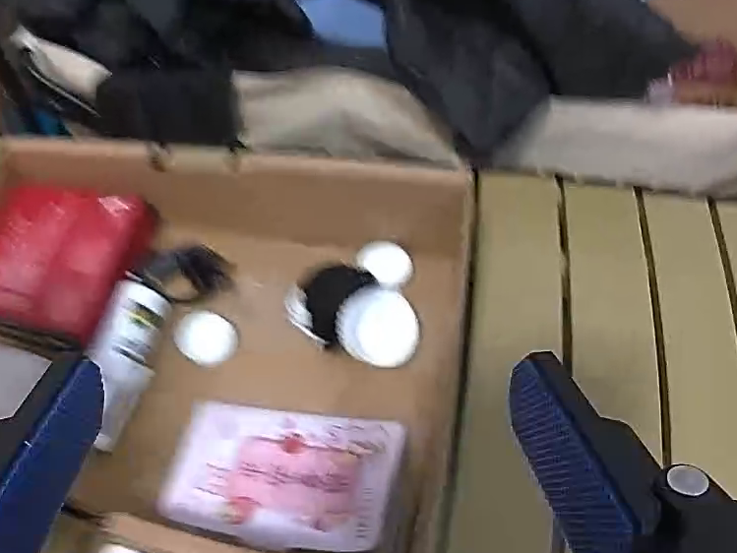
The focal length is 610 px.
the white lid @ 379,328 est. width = 4 cm
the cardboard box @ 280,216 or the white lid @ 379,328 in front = the white lid
